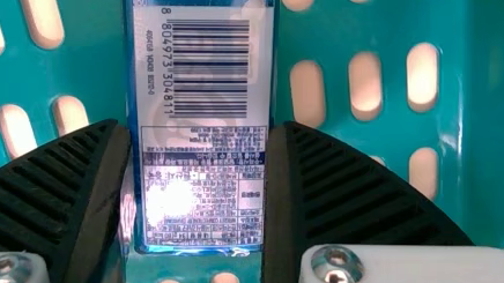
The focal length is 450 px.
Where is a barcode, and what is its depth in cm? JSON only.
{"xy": [212, 46], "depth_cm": 11.7}
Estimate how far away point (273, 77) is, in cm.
12.1
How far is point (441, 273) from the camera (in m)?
0.065
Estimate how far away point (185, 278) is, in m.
0.162
